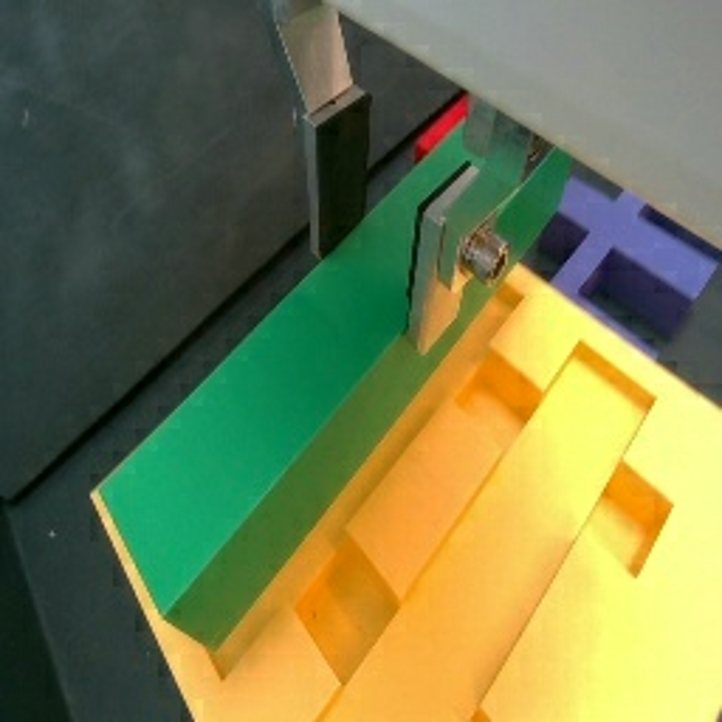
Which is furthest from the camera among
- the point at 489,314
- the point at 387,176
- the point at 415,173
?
the point at 387,176

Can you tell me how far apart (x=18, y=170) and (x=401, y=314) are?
0.882ft

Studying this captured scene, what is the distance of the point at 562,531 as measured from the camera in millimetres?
193

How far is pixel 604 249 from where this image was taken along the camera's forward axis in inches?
11.14

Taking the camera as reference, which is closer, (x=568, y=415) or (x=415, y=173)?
(x=415, y=173)

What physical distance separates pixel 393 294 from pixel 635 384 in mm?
145

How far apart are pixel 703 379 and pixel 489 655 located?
0.663ft

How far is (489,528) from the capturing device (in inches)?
7.76

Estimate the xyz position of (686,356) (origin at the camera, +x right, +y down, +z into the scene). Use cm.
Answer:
(21.1, -0.3, 27.6)

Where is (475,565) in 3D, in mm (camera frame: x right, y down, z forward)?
(53, 66, 191)

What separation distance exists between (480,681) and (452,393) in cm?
10.1

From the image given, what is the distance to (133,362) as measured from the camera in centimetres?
30.2

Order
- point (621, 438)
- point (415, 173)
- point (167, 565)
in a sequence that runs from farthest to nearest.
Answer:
point (621, 438) > point (415, 173) > point (167, 565)

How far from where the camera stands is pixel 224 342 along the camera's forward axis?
1.049 ft

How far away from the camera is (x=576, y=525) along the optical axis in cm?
19.4

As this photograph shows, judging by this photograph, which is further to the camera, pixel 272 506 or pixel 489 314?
pixel 489 314

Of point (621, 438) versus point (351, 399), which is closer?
point (351, 399)

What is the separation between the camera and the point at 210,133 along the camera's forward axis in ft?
1.046

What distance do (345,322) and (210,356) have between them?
204mm

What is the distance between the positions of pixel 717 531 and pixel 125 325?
0.333 metres

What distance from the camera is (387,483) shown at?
0.661ft

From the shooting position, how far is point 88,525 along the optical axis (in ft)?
0.872

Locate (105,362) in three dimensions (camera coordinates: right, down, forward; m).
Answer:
(-0.165, -0.001, 0.294)
